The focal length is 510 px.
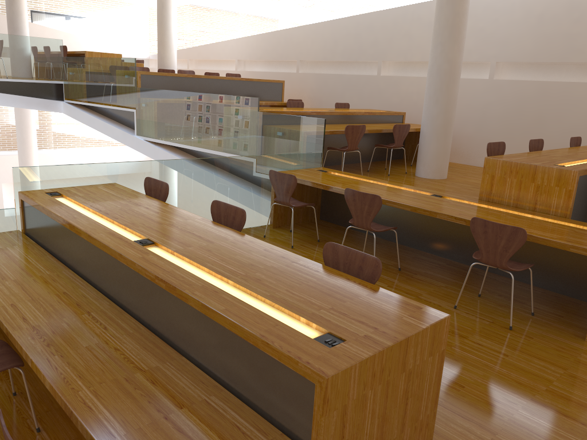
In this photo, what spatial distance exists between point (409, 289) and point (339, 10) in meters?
7.75

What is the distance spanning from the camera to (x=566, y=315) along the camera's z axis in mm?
3665

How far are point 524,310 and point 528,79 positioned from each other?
5286mm

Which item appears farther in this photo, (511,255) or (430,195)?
(430,195)

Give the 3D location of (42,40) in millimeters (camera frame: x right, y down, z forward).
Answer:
(-4641, -3318, 9386)

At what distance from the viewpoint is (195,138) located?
7.33 metres

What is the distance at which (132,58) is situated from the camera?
26.5 feet

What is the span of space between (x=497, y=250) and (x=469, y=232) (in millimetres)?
1192

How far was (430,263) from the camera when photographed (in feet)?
15.1

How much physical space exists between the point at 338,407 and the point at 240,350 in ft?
1.52

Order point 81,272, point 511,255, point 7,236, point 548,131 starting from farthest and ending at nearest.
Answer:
1. point 548,131
2. point 7,236
3. point 511,255
4. point 81,272

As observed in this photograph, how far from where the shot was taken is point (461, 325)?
3415mm

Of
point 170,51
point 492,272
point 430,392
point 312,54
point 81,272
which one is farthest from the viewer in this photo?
point 170,51

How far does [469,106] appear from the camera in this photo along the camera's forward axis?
8288 mm

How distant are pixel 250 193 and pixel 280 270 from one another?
2.85 m

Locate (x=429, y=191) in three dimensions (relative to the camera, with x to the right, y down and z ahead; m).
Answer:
(1.28, -0.27, 4.77)

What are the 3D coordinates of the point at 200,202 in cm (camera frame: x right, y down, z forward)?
(-90, -17, 495)

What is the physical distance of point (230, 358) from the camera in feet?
6.66

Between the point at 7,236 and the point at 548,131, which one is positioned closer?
the point at 7,236

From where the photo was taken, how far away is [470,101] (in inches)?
325

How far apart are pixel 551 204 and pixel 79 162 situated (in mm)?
13650

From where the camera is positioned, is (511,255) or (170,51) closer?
(511,255)

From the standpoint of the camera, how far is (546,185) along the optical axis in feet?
13.4
